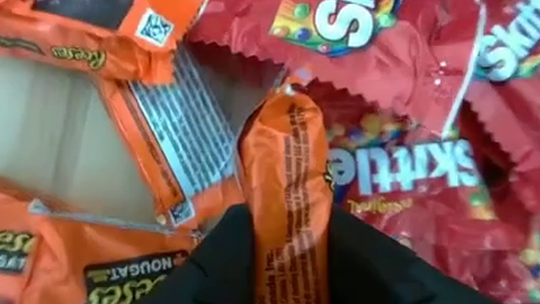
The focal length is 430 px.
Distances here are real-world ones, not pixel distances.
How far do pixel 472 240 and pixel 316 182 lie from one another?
0.066m

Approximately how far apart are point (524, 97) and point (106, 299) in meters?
0.138

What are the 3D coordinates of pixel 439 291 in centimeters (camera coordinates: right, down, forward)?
(2.6, 2.1, 6.6)

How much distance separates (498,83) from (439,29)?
0.028 m

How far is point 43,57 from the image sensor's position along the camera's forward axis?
4.77 inches

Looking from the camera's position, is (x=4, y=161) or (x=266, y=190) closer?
(x=266, y=190)

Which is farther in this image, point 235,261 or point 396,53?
point 396,53

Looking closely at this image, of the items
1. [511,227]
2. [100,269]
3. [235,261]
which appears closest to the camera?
[235,261]

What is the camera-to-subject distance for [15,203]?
12.8cm

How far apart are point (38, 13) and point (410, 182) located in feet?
0.378

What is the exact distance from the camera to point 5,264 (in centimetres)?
11.9

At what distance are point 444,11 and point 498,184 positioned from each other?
0.057 metres

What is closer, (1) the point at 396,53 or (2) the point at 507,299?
(1) the point at 396,53

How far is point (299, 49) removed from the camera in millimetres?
124

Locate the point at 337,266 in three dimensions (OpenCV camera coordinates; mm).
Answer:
(13, 23, 86)

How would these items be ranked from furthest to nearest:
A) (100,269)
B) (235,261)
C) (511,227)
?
(511,227)
(100,269)
(235,261)

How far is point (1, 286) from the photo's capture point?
0.394 ft

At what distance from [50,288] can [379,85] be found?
105 millimetres

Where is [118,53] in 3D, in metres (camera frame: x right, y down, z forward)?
(-0.042, -0.027, 0.114)

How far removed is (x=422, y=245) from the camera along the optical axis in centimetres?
13.3

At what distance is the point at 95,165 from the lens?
0.458 feet

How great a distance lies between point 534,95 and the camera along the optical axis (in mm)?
138

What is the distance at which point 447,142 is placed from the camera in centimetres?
12.8
